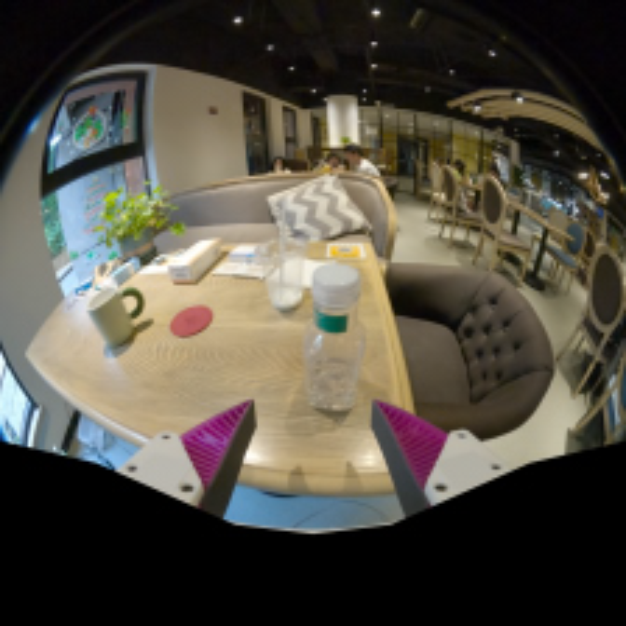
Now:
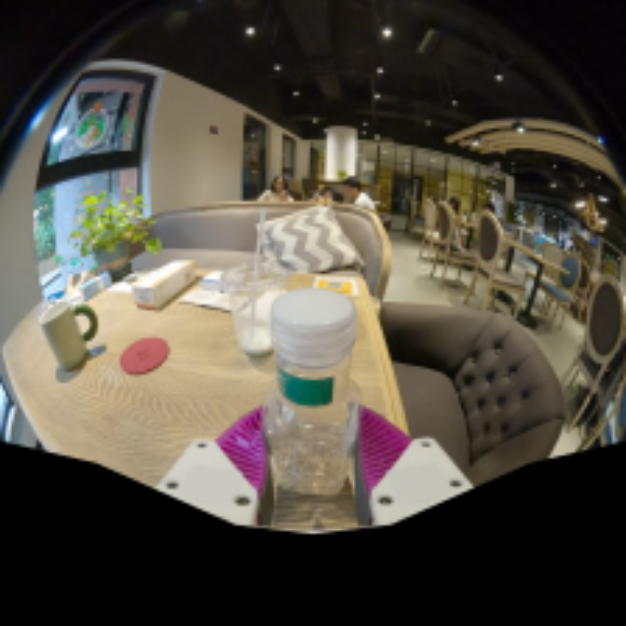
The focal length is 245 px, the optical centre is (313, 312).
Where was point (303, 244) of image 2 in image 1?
[313, 213]
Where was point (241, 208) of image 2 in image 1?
[251, 183]
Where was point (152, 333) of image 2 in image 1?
[195, 303]
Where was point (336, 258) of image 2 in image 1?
[345, 224]
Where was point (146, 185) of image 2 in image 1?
[153, 171]
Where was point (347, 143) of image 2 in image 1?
[348, 111]
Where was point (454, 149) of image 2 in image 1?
[456, 113]
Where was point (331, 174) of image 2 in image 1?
[334, 141]
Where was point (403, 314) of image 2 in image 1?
[408, 273]
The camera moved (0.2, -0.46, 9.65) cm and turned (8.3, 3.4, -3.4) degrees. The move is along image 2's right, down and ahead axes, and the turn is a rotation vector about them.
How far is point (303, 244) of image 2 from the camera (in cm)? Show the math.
In image 1: (313, 213)
Lens distortion: small
Corrected for the turn = (313, 213) rotated by (-8.3, -3.4, 3.4) degrees = (303, 252)
Shift in y = 252 - 244 = 8 px, too small to triangulate
Depth by eye ≈ 118.9 cm
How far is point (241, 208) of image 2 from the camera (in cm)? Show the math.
In image 1: (251, 183)
Lens distortion: too large to triangulate
Depth by eye ≈ 144.9 cm
